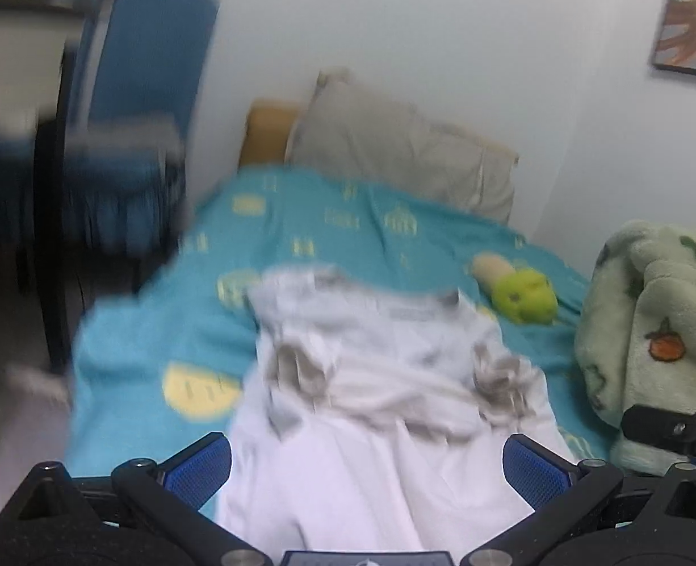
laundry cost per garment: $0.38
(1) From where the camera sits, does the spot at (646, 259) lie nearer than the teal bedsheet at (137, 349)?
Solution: No
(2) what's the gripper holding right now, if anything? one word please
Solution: nothing
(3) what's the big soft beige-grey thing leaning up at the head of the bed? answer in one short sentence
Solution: it's a pillow.
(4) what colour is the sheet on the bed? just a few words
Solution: teal with yellow patterns
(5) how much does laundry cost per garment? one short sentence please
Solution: it costs $0.38 per garment.
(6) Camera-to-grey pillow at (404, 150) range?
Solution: 1162 mm
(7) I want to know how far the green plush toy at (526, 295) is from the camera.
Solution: 682 mm
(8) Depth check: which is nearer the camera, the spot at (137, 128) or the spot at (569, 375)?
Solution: The spot at (569, 375)
